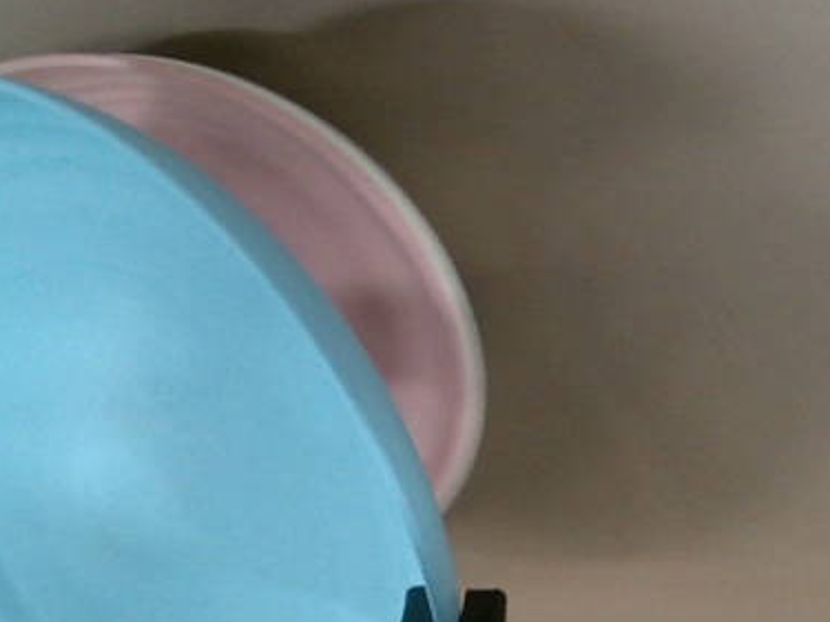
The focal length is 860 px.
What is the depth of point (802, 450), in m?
0.295
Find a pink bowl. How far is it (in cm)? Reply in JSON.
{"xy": [355, 231], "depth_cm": 25.6}
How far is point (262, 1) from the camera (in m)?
0.256
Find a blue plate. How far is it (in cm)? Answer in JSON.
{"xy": [118, 492], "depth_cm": 20.8}
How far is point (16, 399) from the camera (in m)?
0.211
